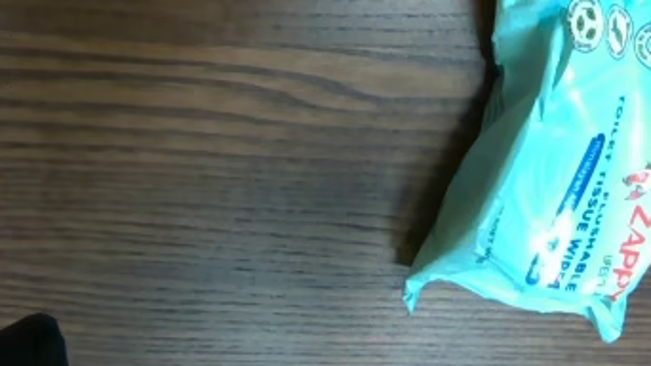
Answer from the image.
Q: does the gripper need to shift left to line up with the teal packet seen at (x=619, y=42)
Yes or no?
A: No
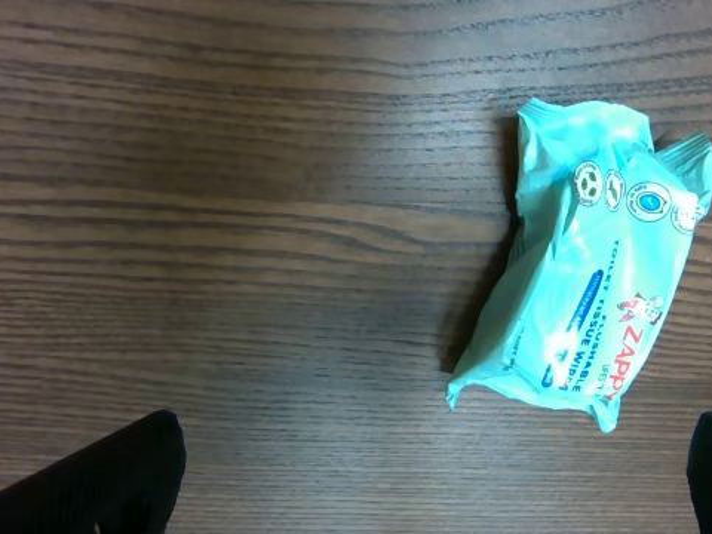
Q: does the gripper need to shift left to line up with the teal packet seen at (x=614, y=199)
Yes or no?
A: No
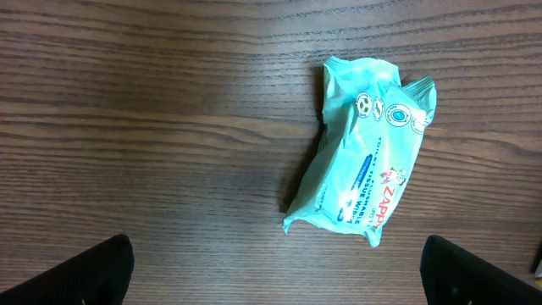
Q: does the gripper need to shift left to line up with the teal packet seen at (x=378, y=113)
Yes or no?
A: No
